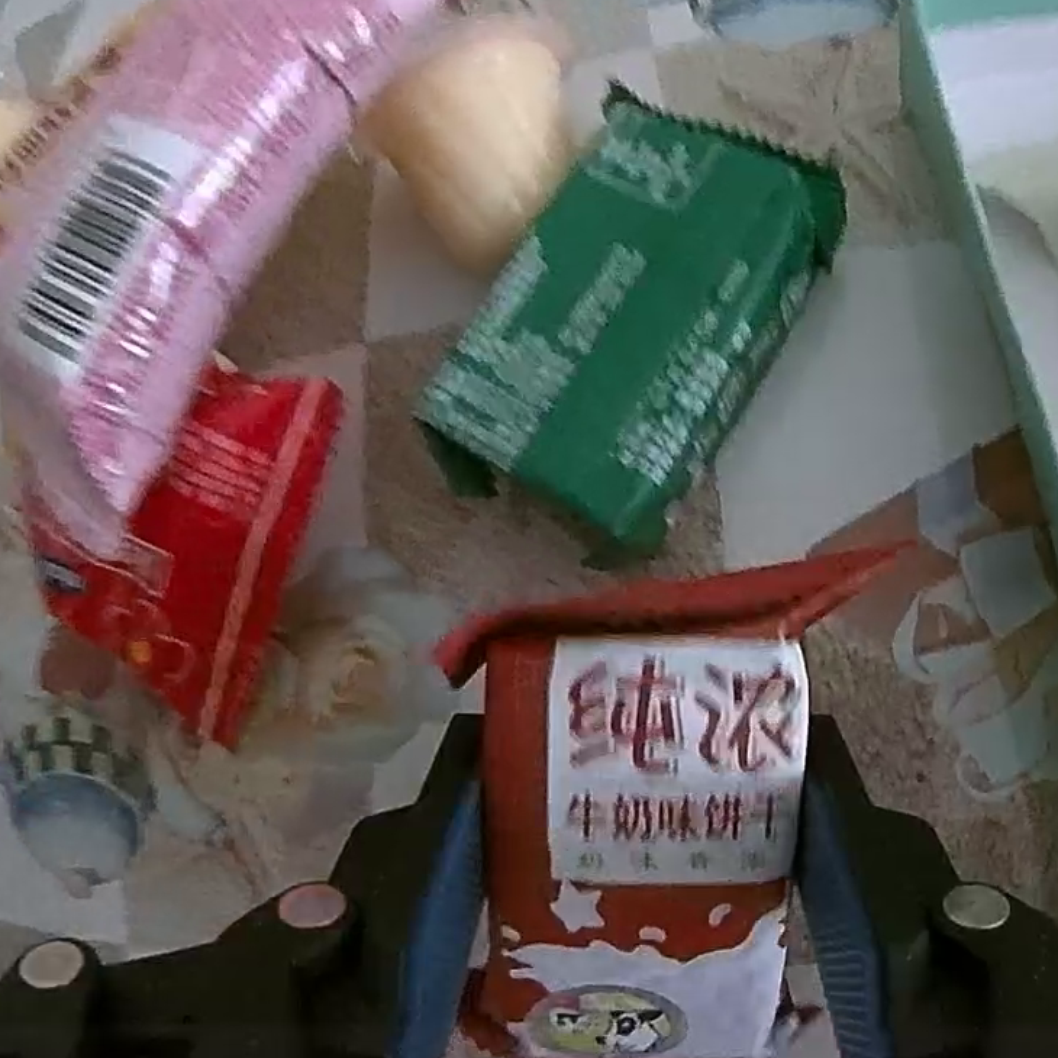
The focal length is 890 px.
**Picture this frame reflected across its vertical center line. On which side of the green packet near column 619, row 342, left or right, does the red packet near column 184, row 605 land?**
right

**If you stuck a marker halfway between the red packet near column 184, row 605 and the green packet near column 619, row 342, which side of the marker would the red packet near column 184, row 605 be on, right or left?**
left

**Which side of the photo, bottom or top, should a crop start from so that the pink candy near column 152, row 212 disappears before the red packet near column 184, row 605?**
top

